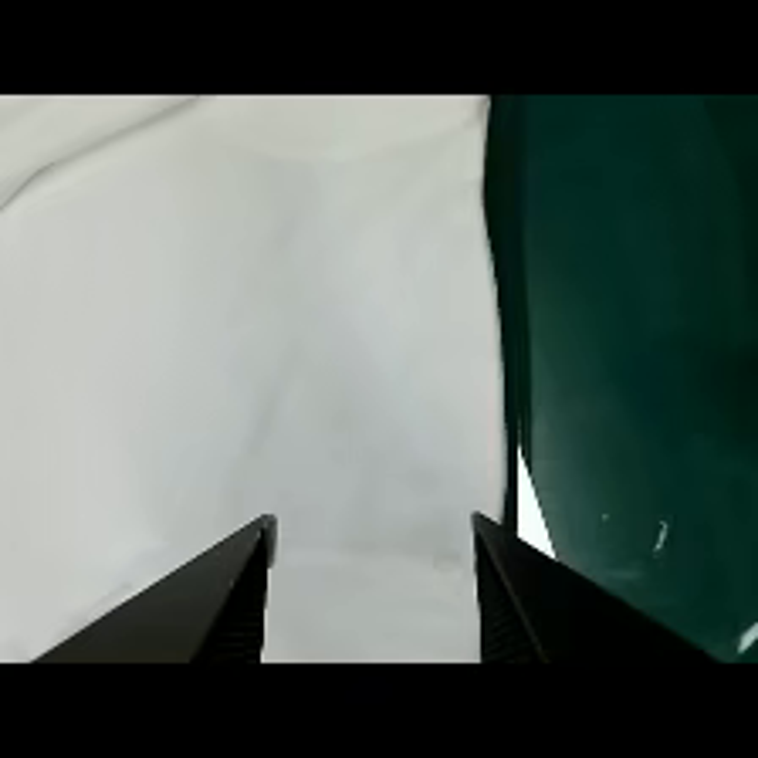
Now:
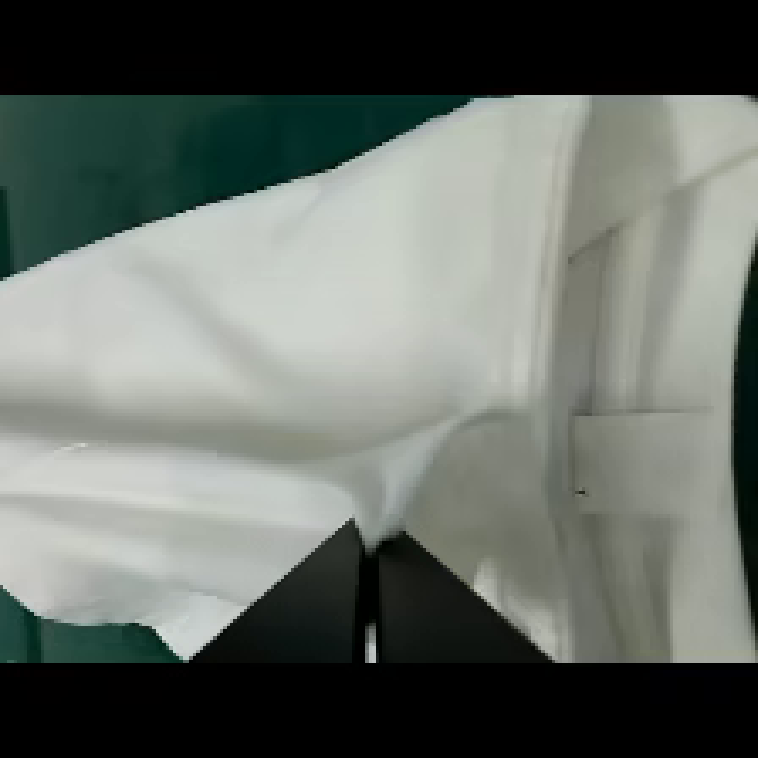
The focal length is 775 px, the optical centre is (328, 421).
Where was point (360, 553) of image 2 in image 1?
on the gripper
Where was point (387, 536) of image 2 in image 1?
on the gripper
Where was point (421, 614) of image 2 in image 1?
on the gripper
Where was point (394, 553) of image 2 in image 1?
on the gripper
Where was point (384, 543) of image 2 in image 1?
on the gripper
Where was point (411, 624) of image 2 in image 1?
on the gripper
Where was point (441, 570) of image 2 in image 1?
on the gripper
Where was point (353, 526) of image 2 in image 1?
on the gripper
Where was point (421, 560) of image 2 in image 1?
on the gripper
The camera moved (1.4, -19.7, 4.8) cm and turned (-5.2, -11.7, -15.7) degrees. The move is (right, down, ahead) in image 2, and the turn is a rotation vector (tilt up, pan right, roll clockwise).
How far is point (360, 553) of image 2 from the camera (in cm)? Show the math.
Same point in image 1: it moves with the camera, so can't triangulate
Depth by eye ~ 14.5 cm
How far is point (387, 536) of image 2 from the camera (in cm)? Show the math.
Same point in image 1: it moves with the camera, so can't triangulate
Depth by eye ~ 15.3 cm
